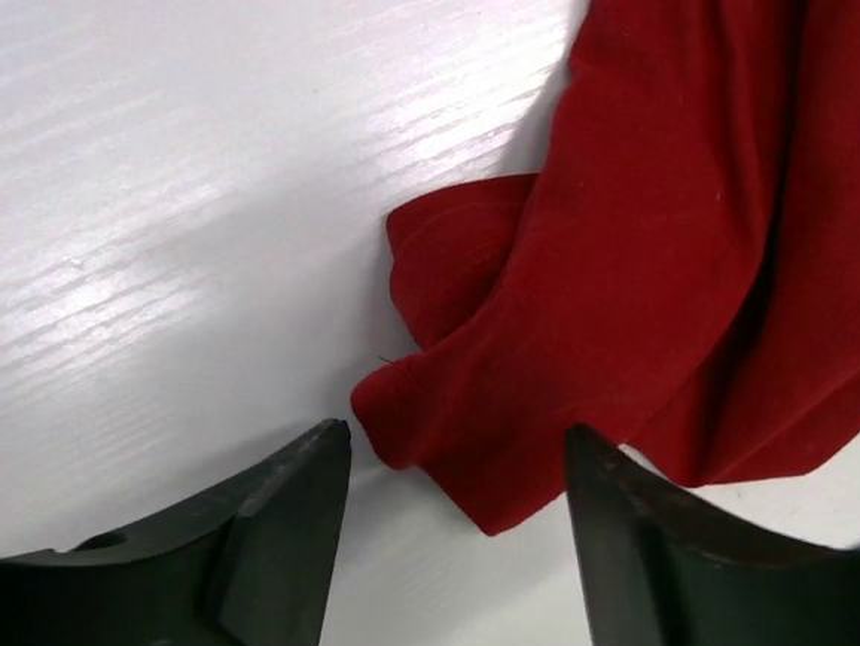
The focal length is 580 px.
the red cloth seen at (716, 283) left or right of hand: Right
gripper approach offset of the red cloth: 4.1 cm
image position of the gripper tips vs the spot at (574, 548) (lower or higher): Higher
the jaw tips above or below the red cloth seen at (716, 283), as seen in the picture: Below
